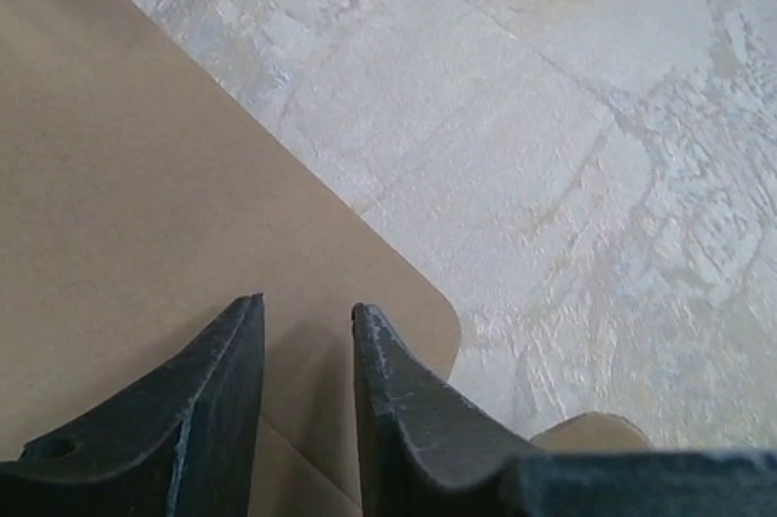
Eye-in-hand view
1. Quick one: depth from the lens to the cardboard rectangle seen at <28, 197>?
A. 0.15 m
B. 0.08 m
A.
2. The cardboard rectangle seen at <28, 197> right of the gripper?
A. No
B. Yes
A.
